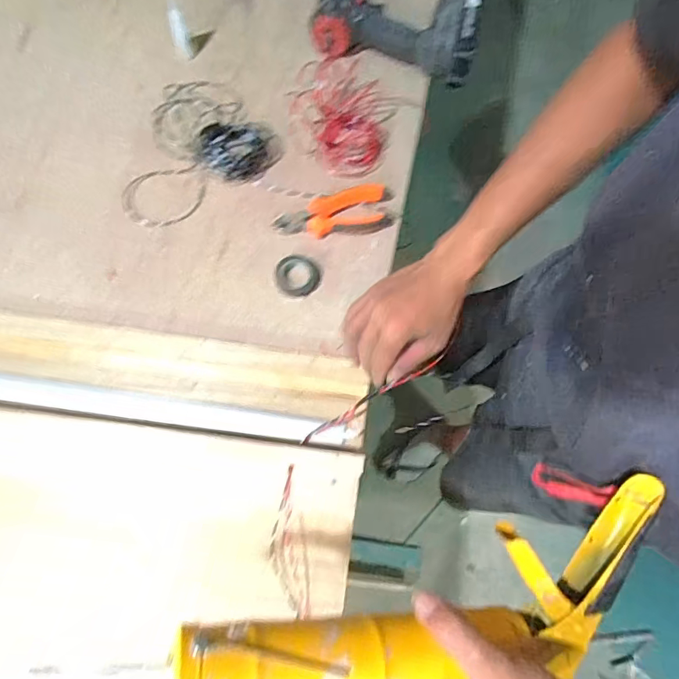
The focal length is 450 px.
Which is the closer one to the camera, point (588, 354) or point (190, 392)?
point (588, 354)

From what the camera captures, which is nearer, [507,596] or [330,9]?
[330,9]

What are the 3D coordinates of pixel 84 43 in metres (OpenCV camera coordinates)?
(-0.402, -0.466, 0.706)

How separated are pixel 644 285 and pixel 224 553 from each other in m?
0.482

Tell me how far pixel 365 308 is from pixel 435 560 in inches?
46.50

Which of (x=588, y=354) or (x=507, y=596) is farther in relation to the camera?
(x=507, y=596)

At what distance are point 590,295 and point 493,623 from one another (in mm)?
248

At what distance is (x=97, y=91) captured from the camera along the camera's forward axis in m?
0.664

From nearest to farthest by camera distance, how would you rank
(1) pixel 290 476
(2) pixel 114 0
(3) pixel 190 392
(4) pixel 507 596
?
1. (1) pixel 290 476
2. (3) pixel 190 392
3. (2) pixel 114 0
4. (4) pixel 507 596

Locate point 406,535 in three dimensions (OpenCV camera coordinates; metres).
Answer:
(0.203, 0.599, 1.369)

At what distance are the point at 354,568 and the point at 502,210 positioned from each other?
1.215 metres

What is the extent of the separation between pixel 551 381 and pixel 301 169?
1.408ft

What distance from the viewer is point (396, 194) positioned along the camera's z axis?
623mm

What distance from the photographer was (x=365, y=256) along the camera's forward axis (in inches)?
23.97

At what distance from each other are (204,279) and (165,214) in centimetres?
10.9

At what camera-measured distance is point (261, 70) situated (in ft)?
2.224

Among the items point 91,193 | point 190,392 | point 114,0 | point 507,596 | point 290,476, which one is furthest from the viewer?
point 507,596

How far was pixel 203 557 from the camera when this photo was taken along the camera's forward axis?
1.671ft

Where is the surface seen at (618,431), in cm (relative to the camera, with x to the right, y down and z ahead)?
(20.4, 6.7, 32.8)

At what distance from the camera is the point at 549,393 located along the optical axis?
1.402 ft

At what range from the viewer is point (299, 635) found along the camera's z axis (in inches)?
10.07

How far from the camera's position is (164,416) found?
20.49 inches

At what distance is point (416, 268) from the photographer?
0.436 metres
